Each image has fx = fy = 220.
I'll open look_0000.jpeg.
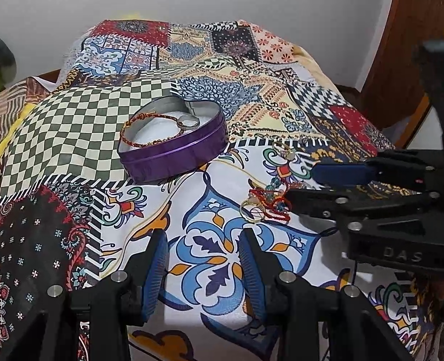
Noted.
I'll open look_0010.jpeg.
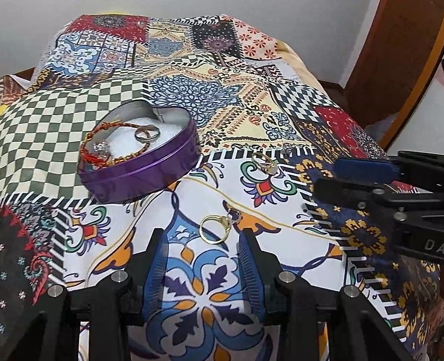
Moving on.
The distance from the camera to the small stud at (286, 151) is 0.21 m.
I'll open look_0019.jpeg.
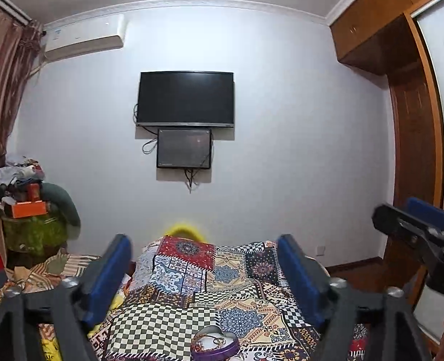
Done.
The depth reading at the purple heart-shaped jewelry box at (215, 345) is 0.36 m.
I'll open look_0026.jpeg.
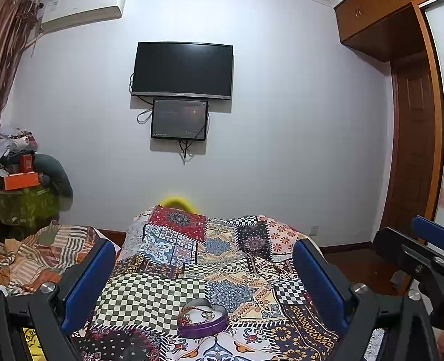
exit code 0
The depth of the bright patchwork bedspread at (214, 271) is 0.62 m.
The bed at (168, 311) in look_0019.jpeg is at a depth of 0.49 m.
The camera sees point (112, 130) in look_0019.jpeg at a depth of 1.57 m.
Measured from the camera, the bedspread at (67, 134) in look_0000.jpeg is 0.21 m away.
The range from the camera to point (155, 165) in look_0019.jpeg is 1.63 m.
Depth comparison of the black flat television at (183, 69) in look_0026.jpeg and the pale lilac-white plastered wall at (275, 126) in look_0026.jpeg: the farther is the pale lilac-white plastered wall.
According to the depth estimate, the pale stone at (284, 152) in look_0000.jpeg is 0.21 m from the camera.
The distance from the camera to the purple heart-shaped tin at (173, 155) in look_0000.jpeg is 0.17 m.
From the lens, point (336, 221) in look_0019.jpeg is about 1.84 m away.
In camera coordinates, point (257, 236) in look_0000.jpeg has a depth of 0.14 m.
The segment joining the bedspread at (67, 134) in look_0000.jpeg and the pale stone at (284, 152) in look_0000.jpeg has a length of 0.24 m.
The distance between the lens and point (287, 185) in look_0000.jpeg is 0.18 m.
